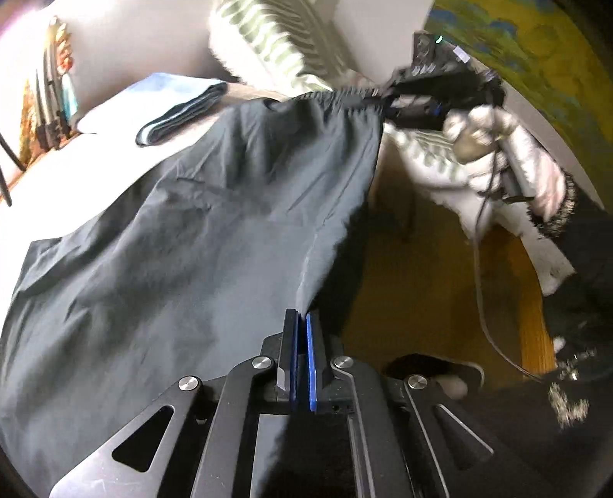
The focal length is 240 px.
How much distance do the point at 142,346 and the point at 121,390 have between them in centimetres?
3.5

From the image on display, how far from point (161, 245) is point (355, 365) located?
14.9 cm

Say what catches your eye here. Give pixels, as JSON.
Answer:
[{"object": "folded light-blue cloth", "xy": [179, 106]}, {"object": "shoe", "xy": [434, 368]}, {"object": "gathered elastic waistband", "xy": [338, 97]}]

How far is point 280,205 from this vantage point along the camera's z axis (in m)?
0.172

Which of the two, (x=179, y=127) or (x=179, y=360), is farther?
(x=179, y=127)

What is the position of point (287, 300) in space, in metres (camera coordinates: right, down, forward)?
(-0.011, 0.029, 0.133)

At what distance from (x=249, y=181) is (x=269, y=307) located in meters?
0.102

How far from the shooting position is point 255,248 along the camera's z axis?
15.6cm

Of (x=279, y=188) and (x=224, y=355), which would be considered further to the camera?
(x=279, y=188)

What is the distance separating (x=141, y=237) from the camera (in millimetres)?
145

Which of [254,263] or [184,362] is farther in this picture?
[254,263]

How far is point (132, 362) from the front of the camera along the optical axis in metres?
0.108

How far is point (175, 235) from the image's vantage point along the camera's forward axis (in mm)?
155

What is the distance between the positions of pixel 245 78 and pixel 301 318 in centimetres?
60.1

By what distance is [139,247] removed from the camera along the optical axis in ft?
0.465

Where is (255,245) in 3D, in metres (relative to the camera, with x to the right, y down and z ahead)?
(-0.034, -0.002, 0.158)

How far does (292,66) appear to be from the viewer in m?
0.419

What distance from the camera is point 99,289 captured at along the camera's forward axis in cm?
11.8
